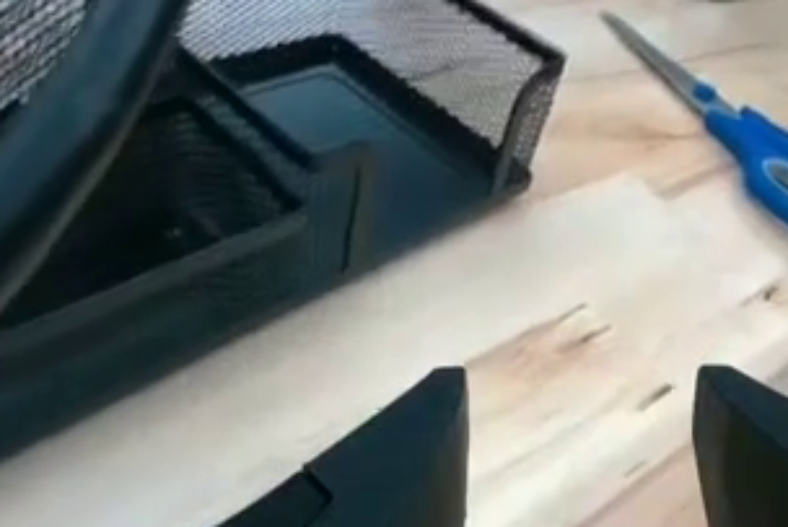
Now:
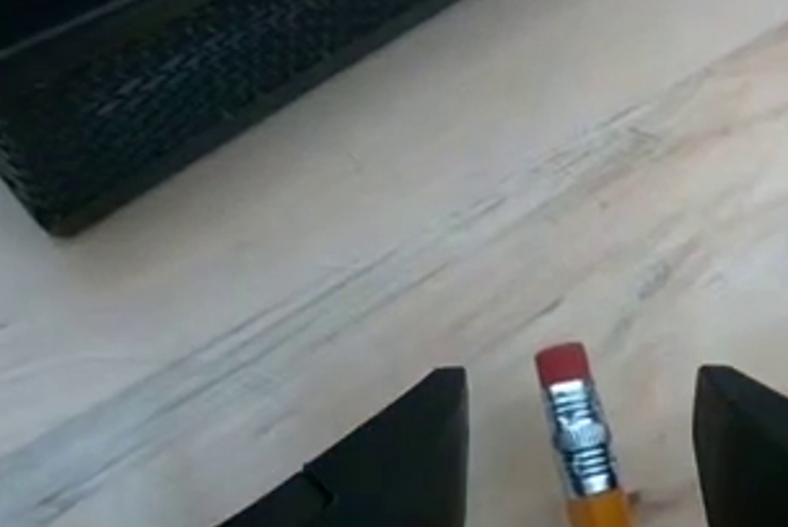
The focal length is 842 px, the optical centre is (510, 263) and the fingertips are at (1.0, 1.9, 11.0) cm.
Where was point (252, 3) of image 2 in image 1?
[60, 353]
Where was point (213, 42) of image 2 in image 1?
[27, 379]
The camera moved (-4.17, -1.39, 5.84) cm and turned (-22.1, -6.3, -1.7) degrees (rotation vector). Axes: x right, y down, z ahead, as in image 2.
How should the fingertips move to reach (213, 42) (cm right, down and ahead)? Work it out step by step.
In image 1: (27, 379)
Lens distortion: too large to triangulate
Estimated depth ≈ 10.5 cm
Right of the camera = (x − centre x) × depth / focal length = (213 − 510) × 10.5 / 842 = -3.7 cm
Down from the camera = (y − centre y) × depth / focal length = (42 − 263) × 10.5 / 842 = -2.8 cm
From the fingertips = (right, down, depth) − fingertips = (-3.7, -2.8, 10.5) − (1.0, 1.9, 11.0) = (-4.7, -4.7, -0.5) cm
If I closed now, would that point be between the fingertips? no
